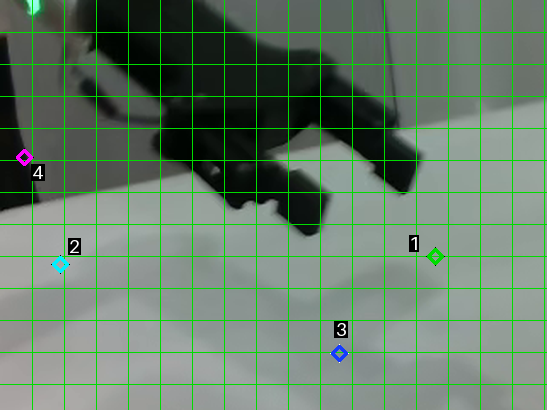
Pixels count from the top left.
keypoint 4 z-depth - 152.3cm
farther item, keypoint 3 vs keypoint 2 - keypoint 2
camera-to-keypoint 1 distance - 63.2cm
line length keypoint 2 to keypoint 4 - 84.9cm
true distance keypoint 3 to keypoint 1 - 11.0cm
